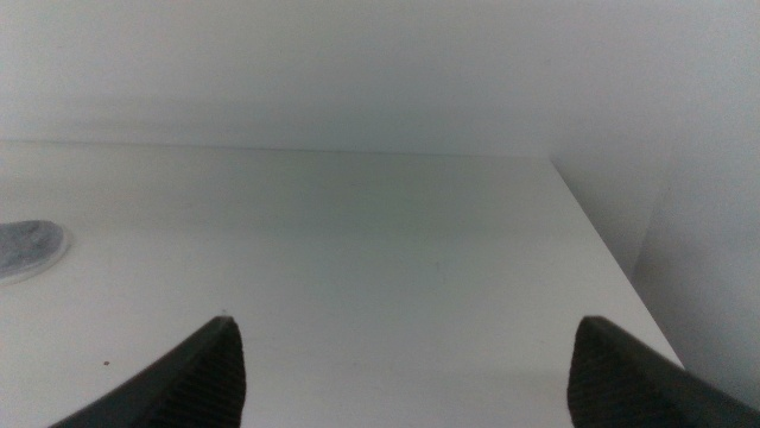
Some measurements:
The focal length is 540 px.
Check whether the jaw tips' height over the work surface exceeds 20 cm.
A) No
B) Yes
A
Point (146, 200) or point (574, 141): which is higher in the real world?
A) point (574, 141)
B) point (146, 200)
A
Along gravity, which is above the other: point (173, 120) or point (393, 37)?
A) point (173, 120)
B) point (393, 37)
B
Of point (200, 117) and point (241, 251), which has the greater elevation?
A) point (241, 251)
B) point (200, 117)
B
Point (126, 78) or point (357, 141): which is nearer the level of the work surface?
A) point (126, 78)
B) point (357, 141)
B
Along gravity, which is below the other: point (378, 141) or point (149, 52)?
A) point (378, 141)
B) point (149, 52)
A
